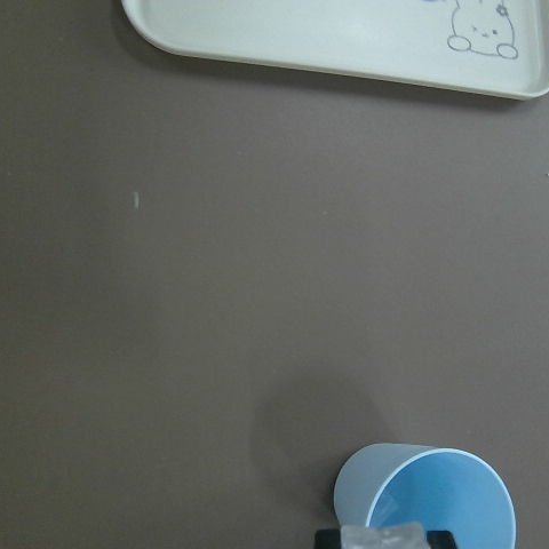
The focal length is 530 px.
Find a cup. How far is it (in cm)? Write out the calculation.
Position in the image: (450, 503)
Opposite edges: (334, 486), (512, 504)
Span in pixels = sqrt((512 - 334)**2 + (504 - 486)**2) = 179 px
Real span ~ 9.7 cm
Depth = focal length * real span / span in pixels = 530 * 9.7 / 179 = 28.7 cm
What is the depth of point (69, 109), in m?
0.294
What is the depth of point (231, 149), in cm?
32.0
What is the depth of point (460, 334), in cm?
35.1
